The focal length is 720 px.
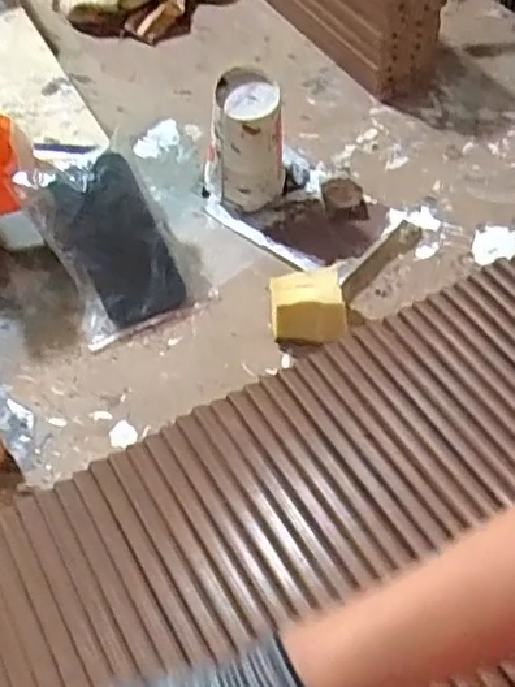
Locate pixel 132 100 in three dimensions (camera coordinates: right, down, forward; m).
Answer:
(-0.158, -0.306, 0.949)

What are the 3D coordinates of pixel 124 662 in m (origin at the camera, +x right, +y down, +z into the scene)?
(-0.078, 0.186, 0.415)

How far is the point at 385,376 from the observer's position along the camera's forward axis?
20.79 inches

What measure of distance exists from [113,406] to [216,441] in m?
0.192

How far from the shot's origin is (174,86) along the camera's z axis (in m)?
0.955

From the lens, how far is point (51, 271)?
79.0 centimetres

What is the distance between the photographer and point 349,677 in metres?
0.307

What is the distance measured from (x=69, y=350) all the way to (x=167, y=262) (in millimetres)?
130

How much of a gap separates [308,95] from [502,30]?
266 millimetres

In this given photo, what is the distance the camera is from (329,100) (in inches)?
35.84

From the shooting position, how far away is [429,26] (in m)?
0.836

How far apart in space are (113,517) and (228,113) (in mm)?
391

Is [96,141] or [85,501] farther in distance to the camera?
[96,141]

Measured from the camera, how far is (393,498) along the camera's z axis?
46.8 cm

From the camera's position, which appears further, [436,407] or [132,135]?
[132,135]

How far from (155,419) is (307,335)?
0.526 ft

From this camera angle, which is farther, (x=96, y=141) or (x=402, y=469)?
(x=96, y=141)

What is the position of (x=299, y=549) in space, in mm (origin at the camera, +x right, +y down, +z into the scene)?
(27, 132, 454)

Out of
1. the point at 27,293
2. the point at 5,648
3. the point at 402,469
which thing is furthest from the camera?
the point at 27,293

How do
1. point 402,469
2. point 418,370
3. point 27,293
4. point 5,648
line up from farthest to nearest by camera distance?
point 27,293 → point 418,370 → point 402,469 → point 5,648

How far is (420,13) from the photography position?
813 millimetres

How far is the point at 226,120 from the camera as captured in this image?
68.3cm

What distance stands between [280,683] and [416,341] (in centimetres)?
30.2
